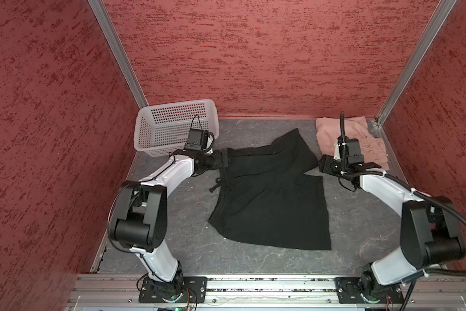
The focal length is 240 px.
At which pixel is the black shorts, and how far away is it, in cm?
(270, 193), 94.5 cm
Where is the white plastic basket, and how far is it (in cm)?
(161, 128), 118.4 cm
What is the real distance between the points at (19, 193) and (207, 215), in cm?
53.2
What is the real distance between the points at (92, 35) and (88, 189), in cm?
52.7
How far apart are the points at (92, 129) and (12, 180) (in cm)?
30.6
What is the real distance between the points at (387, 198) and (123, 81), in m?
1.075
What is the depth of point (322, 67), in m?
1.033
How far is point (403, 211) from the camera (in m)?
0.488
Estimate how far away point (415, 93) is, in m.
1.015
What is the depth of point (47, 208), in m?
0.656
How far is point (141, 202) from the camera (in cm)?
52.2
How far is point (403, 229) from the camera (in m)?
0.497
